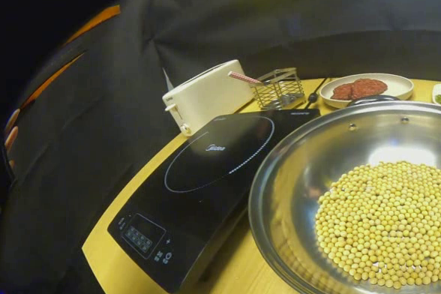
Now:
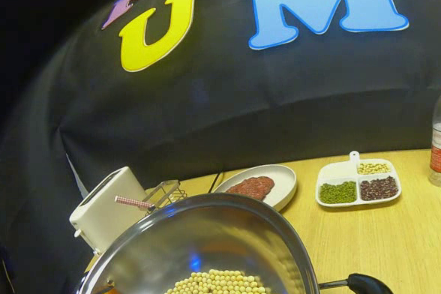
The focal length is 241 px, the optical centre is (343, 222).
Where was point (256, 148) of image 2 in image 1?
[373, 62]
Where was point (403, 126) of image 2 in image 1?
out of view
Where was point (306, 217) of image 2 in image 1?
hidden
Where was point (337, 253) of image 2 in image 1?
out of view
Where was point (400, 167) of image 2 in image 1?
out of view
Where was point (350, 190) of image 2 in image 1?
out of view
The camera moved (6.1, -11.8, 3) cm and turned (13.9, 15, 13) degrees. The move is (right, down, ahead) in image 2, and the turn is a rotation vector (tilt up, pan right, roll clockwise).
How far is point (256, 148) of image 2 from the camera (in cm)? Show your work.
Match in image 1: (373, 62)
Lens distortion: too large to triangulate
Estimated depth ≈ 55.6 cm
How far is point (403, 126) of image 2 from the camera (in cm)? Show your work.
Match in image 1: out of view, so can't triangulate
Estimated depth ≈ 50.5 cm
